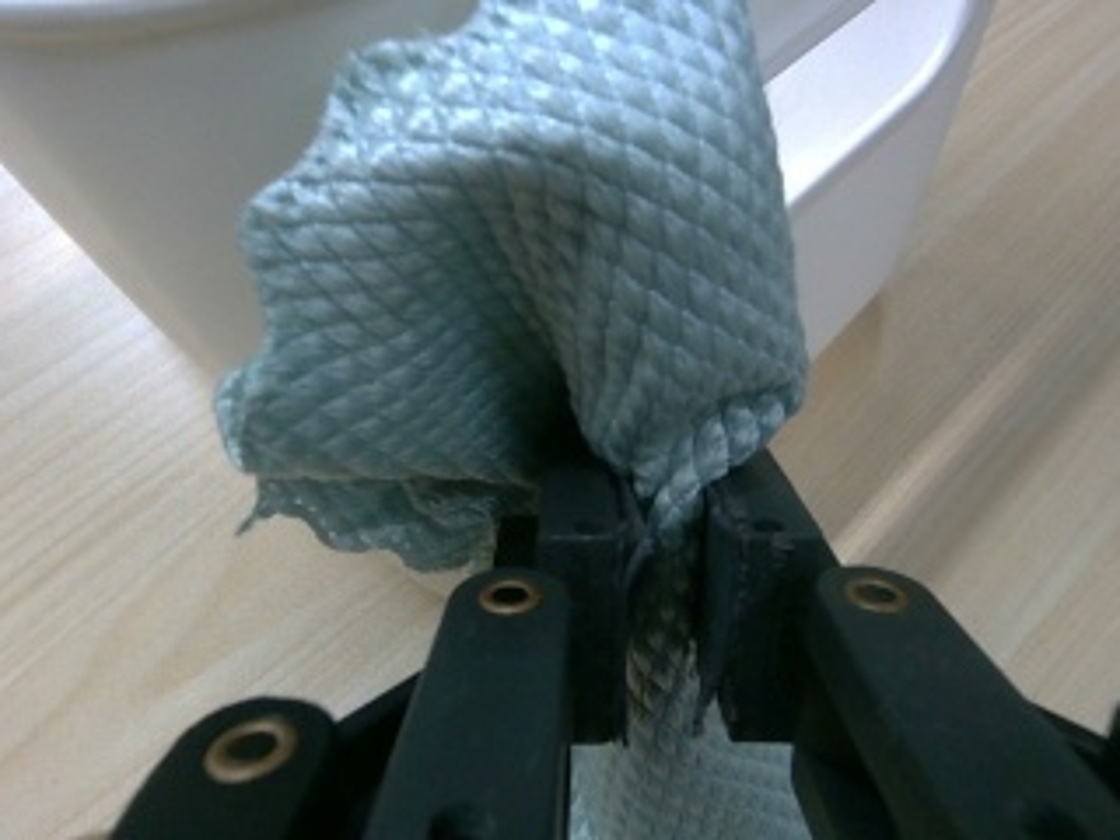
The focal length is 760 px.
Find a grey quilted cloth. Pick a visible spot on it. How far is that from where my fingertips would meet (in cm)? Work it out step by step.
Where the fingertips would meet: at (649, 470), depth ≈ 11.4 cm
Grey quilted cloth: at (519, 232), depth ≈ 7.9 cm
Ahead = object depth - fingertip depth = 7.9 - 11.4 = -3.5 cm
Right of the fingertips ≈ -1.6 cm
Down from the fingertips ≈ -2.7 cm
Distance = √(ahead² + right² + down²) = √((-3.5)² + (-1.6)² + (-2.7)²) = 4.7 cm
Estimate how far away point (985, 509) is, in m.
0.184
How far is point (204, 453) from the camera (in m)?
0.221
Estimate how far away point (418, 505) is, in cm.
9.8
